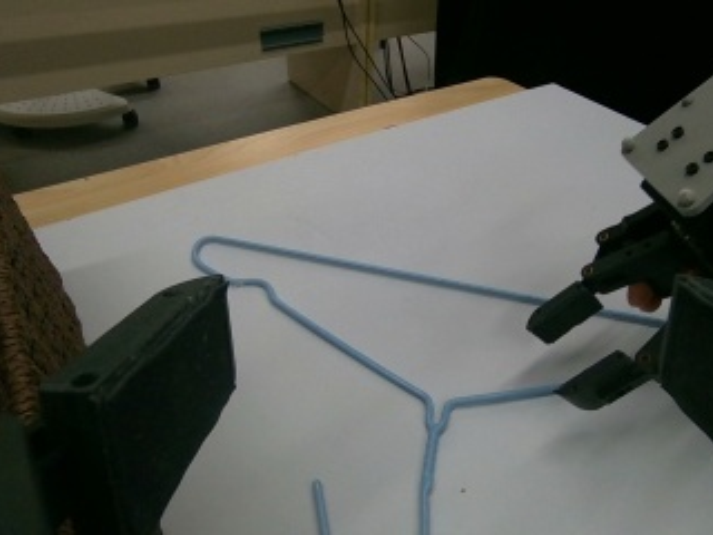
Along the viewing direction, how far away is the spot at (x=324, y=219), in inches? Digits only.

15.9

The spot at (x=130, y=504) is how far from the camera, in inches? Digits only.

2.6

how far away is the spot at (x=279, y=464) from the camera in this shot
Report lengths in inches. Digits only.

9.8

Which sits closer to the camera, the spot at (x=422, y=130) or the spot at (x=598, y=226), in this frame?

spot at (x=598, y=226)

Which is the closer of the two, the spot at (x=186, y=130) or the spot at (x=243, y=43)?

spot at (x=243, y=43)

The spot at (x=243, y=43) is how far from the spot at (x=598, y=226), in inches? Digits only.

51.6

